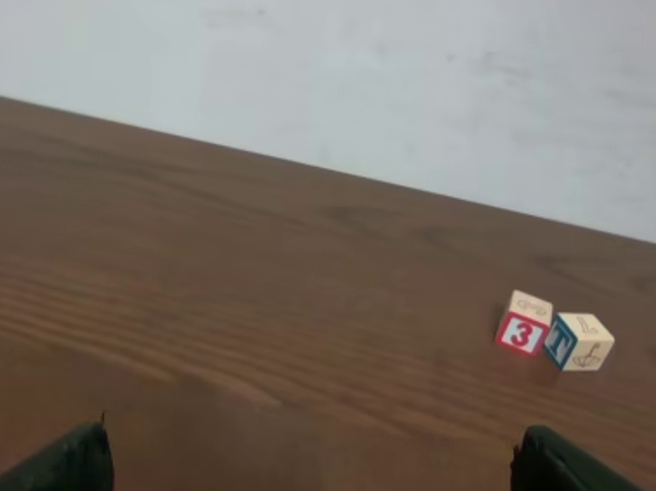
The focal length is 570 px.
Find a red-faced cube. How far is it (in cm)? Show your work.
Position in the image: (524, 325)
Opposite edges: (515, 348), (536, 299)
Apparent size = sqrt((536 - 515)^2 + (348 - 299)^2) = 53 px
Physical size: about 3.9 cm
Depth = focal length * physical size / apparent size = 570 * 3.9 / 53 = 41.9 cm
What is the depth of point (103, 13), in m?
0.57
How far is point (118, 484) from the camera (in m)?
0.26
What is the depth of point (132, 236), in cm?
44.1
